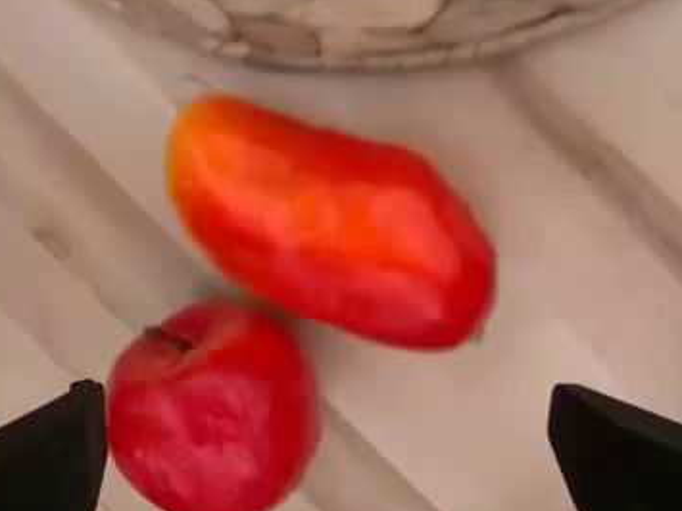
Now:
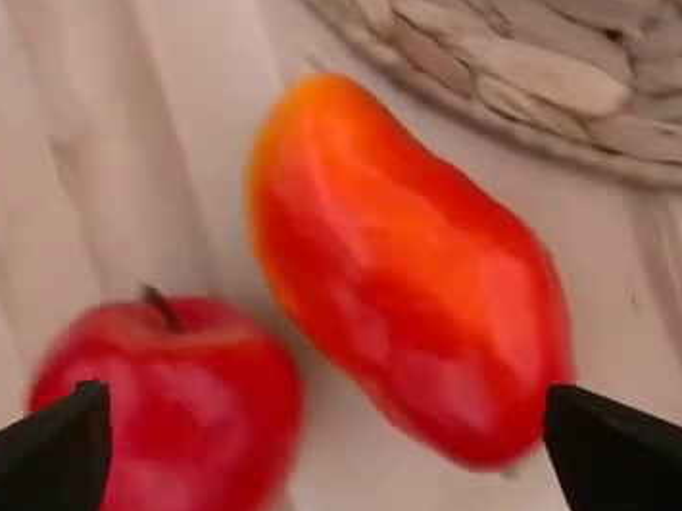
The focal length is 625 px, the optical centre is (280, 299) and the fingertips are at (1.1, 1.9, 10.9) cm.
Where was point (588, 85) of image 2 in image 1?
[406, 2]
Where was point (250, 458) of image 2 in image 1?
[279, 412]
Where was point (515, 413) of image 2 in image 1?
[452, 298]
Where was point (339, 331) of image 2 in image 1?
[298, 297]
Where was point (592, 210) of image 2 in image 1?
[459, 95]
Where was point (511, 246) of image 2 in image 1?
[399, 180]
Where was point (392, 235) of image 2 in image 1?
[302, 213]
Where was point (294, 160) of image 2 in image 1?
[205, 184]
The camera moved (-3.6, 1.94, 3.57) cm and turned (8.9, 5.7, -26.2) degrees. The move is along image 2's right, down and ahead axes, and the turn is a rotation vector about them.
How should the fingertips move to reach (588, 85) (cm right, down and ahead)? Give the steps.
In image 1: (406, 2)
Lens distortion: small
Without the rotation = (406, 2) rotated by (-8.9, -5.7, 26.2) degrees = (428, 181)
Parallax in x = 428 - 588 = -160 px
Pixels from centre = 428 - 280 = 148 px
Depth = (focal length * move right - pixels from centre * move ahead) / parallax = (625 * (-3.6) - 148 * 3.57) / (-160) = (-2250 - 528.36) / (-160) = -2778.36 / (-160) = 17.4 cm
Right of the camera = (x - centre x) * depth / focal length = (588 - 280) * 17.4 / 625 = 8.6 cm
Down from the camera = (y - centre y) * depth / focal length = (85 - 299) * 17.4 / 625 = -6.0 cm
From the fingertips = (right, down, depth) - fingertips = (8.6, -6.0, 17.4) - (1.1, 1.9, 10.9) = (7.5, -7.9, 6.5) cm
Between the fingers? no
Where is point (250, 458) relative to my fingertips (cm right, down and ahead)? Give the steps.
In image 1: (279, 412)
Lens distortion: small
Without the rotation = (279, 412) rotated by (-8.9, -5.7, 26.2) degrees = (142, 487)
Parallax in x = 142 - 250 = -108 px
Pixels from centre = 142 - 280 = -138 px
Depth = (focal length * move right - pixels from centre * move ahead) / parallax = (625 * (-3.6) - (-138) * 3.57) / (-108) = (-2250 - (-492.66)) / (-108) = -1757.34 / (-108) = 16.3 cm
Right of the camera = (x - centre x) * depth / focal length = (250 - 280) * 16.3 / 625 = -0.8 cm
Down from the camera = (y - centre y) * depth / focal length = (458 - 299) * 16.3 / 625 = 4.1 cm
From the fingertips = (right, down, depth) - fingertips = (-0.8, 4.1, 16.3) - (1.1, 1.9, 10.9) = (-1.9, 2.2, 5.4) cm
Between the fingers? no
